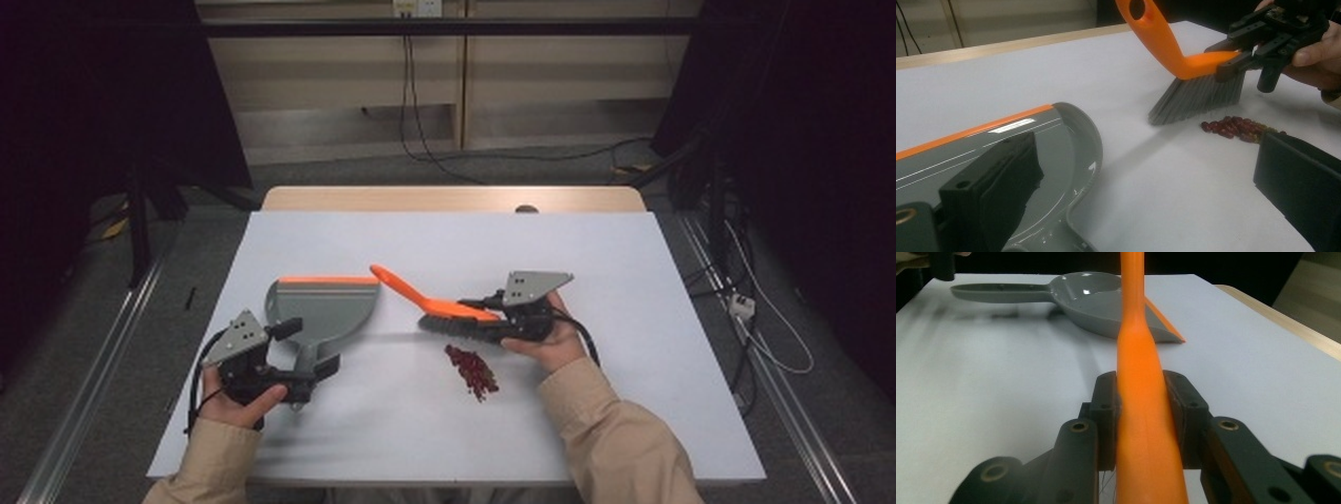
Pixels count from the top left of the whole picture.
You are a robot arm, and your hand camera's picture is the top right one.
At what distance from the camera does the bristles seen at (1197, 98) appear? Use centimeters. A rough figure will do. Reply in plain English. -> Measured from the camera, the bristles seen at (1197, 98) is 28 centimeters away.
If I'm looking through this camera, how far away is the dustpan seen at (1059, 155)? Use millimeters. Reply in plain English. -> The dustpan seen at (1059, 155) lies at roughly 217 millimeters from the camera.
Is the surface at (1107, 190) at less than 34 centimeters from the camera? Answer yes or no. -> Yes
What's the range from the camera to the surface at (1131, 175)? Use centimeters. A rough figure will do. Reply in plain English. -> From the lens, the surface at (1131, 175) is about 21 centimeters away.
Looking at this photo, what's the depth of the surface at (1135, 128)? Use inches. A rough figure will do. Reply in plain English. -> The estimated depth of the surface at (1135, 128) from the camera is 10 inches.
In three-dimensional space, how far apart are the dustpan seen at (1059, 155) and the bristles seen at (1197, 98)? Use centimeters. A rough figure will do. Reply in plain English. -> The dustpan seen at (1059, 155) and the bristles seen at (1197, 98) are 17 centimeters apart.
